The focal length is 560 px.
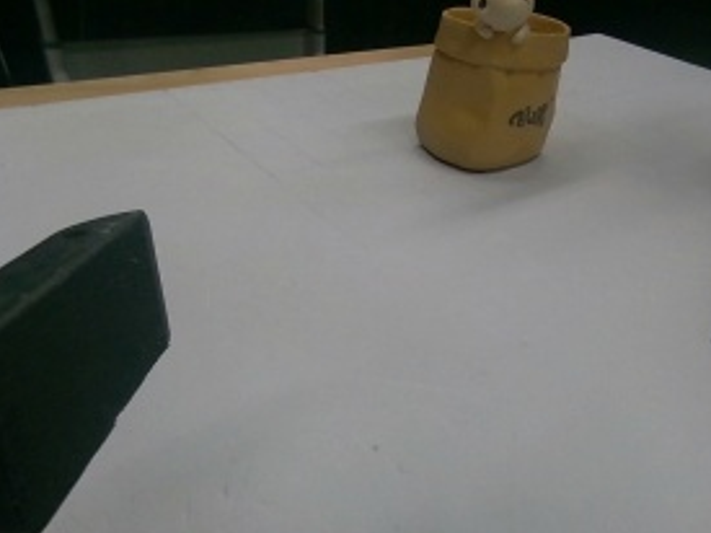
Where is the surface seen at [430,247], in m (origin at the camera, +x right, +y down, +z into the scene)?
(0.035, -0.009, 0.259)

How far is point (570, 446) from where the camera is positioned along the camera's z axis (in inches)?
6.63

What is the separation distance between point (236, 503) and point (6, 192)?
208mm

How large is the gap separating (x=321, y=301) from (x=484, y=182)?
0.143 metres

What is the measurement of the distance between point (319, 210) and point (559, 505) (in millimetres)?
176

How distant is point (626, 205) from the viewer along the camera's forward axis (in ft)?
0.995

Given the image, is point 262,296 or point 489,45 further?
point 489,45

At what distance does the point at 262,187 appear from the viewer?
0.298 metres

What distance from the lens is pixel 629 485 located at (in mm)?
157

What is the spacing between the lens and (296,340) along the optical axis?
0.669 ft

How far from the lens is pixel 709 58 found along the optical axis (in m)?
0.740

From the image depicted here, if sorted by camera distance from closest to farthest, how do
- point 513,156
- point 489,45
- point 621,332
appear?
point 621,332
point 489,45
point 513,156

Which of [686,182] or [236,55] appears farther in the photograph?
[236,55]

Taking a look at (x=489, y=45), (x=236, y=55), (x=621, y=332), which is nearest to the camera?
(x=621, y=332)

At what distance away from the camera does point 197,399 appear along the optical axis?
0.594 feet

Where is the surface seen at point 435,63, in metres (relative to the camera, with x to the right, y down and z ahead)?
(0.046, -0.116, 0.318)

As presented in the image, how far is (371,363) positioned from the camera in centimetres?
19.6

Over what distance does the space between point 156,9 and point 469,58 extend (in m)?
1.590

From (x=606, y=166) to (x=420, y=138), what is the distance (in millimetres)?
122

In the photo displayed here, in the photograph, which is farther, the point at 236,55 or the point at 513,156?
the point at 236,55

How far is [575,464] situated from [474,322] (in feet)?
0.223

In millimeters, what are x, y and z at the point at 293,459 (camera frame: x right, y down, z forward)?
(-17, 55, 164)

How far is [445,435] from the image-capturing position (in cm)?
17.1
